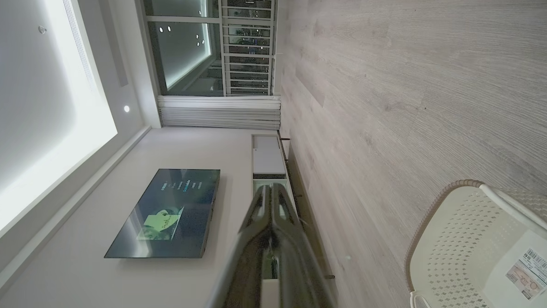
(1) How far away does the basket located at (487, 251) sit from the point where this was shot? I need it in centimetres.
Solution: About 47.3 cm
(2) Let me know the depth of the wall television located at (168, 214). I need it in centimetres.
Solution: About 204.4 cm
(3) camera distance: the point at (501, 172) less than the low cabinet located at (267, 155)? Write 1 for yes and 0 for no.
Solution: 1
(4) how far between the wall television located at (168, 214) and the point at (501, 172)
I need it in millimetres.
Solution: About 2177 mm
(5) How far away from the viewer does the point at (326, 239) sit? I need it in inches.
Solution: About 63.2 in
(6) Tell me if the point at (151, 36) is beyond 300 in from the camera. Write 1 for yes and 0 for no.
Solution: 0
